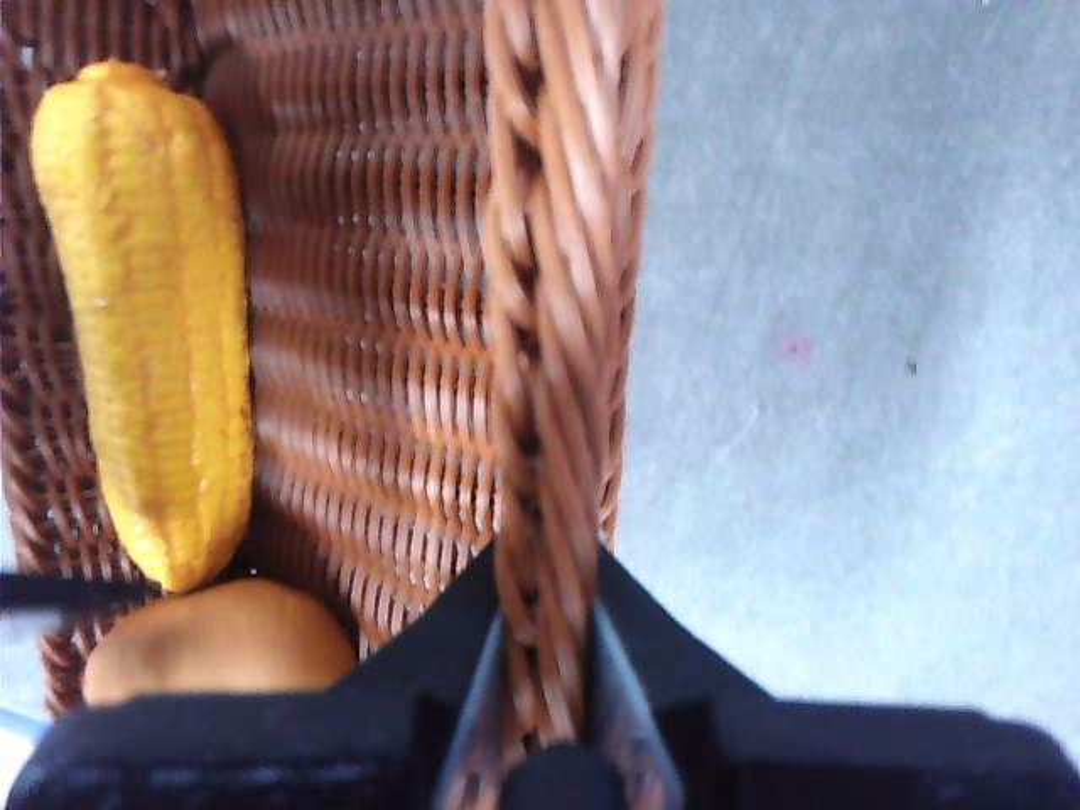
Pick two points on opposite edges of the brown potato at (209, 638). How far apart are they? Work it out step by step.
Real span: about 6.4 cm
Opposite edges: (97, 647), (343, 629)
Span in the image = sqrt((343 - 97)^2 + (647 - 629)^2) = 247 px
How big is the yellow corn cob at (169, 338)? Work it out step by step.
Real span: about 13.5 cm
Opposite edges: (110, 60), (219, 568)
Span in the image = sqrt((219 - 110)^2 + (568 - 60)^2) = 520 px
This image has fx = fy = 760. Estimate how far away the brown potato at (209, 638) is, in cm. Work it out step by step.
Depth = focal length * real span / span in the image = 760 * 6.4 / 247 = 19.7 cm
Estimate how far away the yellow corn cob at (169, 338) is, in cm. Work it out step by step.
Depth = focal length * real span / span in the image = 760 * 13.5 / 520 = 19.7 cm
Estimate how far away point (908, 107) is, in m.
0.239
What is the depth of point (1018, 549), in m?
0.249
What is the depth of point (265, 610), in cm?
20.5
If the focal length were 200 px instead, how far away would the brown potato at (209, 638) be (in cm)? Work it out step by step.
Depth = focal length * real span / span in the image = 200 * 6.4 / 247 = 5.2 cm
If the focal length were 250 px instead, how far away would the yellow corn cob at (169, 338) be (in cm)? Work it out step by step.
Depth = focal length * real span / span in the image = 250 * 13.5 / 520 = 6.5 cm
